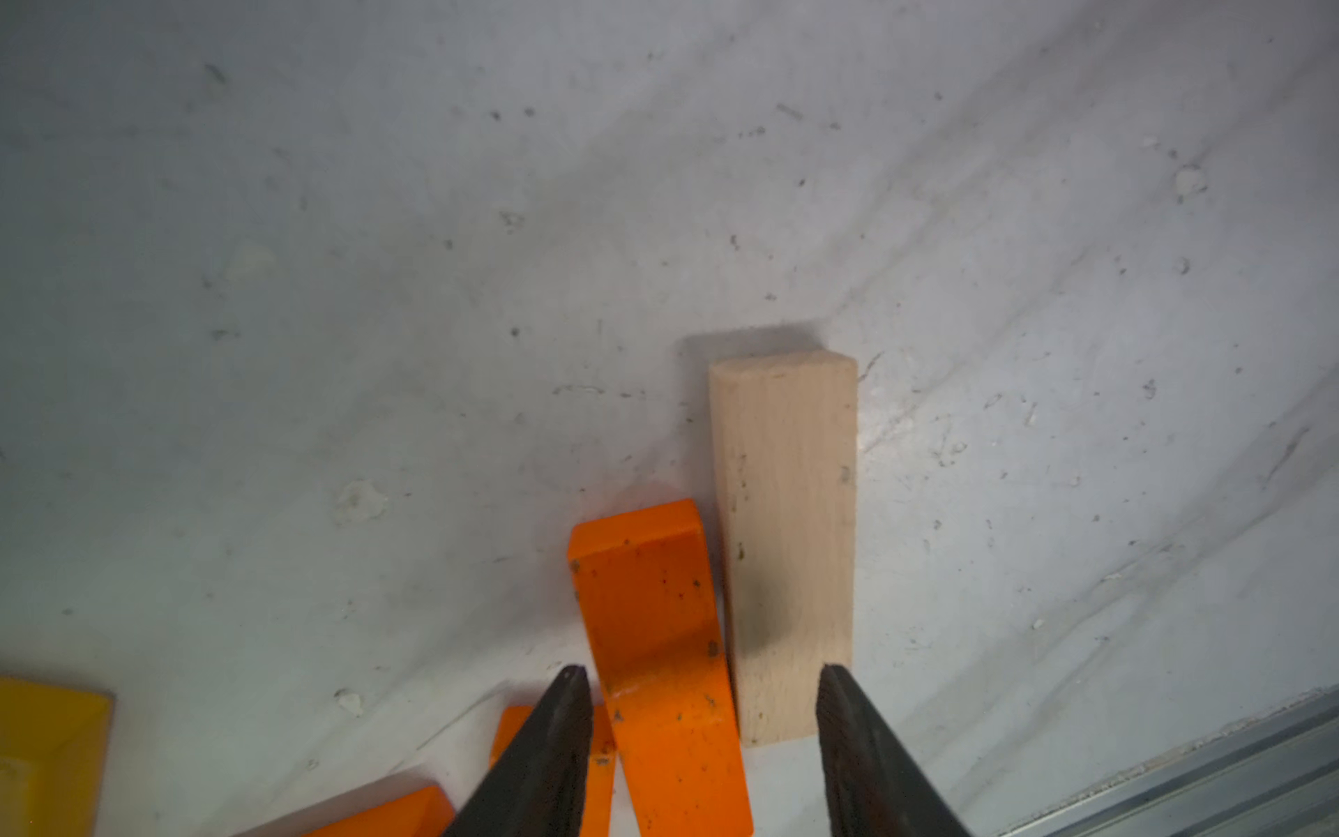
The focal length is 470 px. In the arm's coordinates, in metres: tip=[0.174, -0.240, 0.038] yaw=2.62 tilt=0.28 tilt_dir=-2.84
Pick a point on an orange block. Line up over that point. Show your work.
Orange block: at (653, 616)
Spot straight below the gripper: (683, 644)
Offset right in the picture: about -0.006 m
Offset up in the picture: about 0.008 m
Picture right, in the arm's axes = (cos(yaw), sin(yaw)) = (cos(2.62), sin(2.62)) = (-0.867, 0.498)
Picture up, in the arm's axes = (-sin(yaw), cos(yaw)) = (-0.498, -0.867)
Move = offset right * picture right + offset up * picture up = -0.006 * (-0.867, 0.498) + 0.008 * (-0.498, -0.867) = (0.001, -0.010) m
New position = tip + move = (0.174, -0.240) + (0.001, -0.010) = (0.175, -0.250) m
Distance to move = sqrt(0.001^2 + (-0.010)^2) = 0.010 m
Lined up before moving (within 0.02 m)? 0.010 < 0.02, so yes
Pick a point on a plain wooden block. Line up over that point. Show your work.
Plain wooden block: at (787, 522)
Spot straight below the gripper: (683, 644)
Offset right in the picture: about 0.023 m
Offset up in the picture: about 0.027 m
Picture right, in the arm's axes = (cos(yaw), sin(yaw)) = (cos(2.62), sin(2.62)) = (-0.867, 0.498)
Picture up, in the arm's axes = (-sin(yaw), cos(yaw)) = (-0.498, -0.867)
Move = offset right * picture right + offset up * picture up = 0.023 * (-0.867, 0.498) + 0.027 * (-0.498, -0.867) = (-0.033, -0.012) m
New position = tip + move = (0.174, -0.240) + (-0.033, -0.012) = (0.141, -0.252) m
Distance to move = sqrt((-0.033)^2 + (-0.012)^2) = 0.035 m
Lined up before moving (within 0.02 m)? 0.035 >= 0.02, so no
